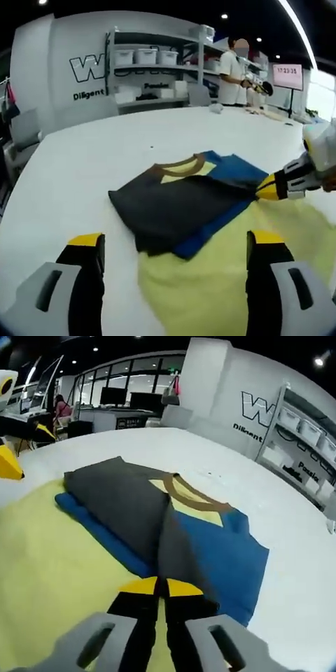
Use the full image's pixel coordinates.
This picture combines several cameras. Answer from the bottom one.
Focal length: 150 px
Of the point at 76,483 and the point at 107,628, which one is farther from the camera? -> the point at 76,483
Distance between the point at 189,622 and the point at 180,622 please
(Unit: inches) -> around 0.2in
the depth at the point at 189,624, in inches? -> around 2.0in
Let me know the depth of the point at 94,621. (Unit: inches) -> around 1.7in
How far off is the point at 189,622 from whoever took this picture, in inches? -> around 2.0in
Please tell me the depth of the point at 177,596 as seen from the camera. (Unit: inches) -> around 3.0in
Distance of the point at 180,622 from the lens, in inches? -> around 2.1in
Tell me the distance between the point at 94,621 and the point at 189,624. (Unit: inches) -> around 1.7in
